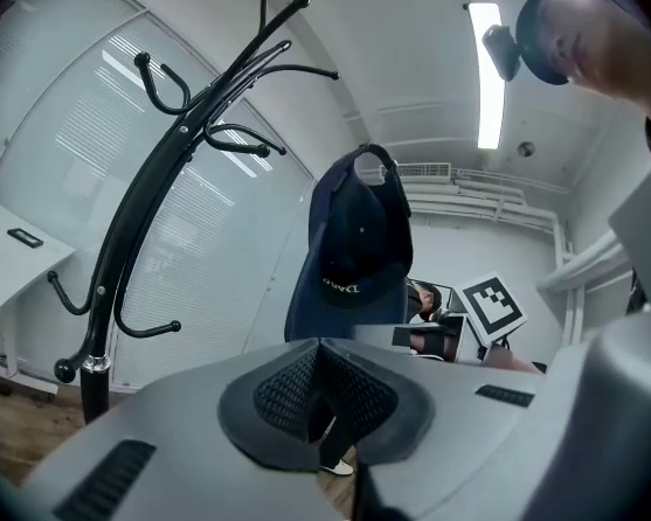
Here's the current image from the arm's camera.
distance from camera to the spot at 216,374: 6.2 centimetres.
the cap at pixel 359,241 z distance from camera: 22.1 centimetres.
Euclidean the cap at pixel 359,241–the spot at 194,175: 120.9 centimetres.
